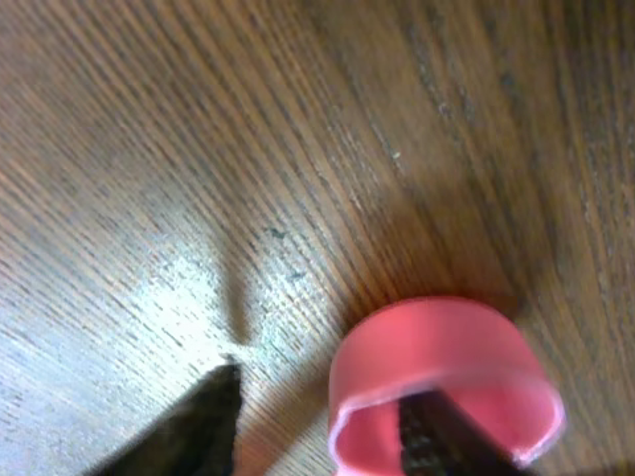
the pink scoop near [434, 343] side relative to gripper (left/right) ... right
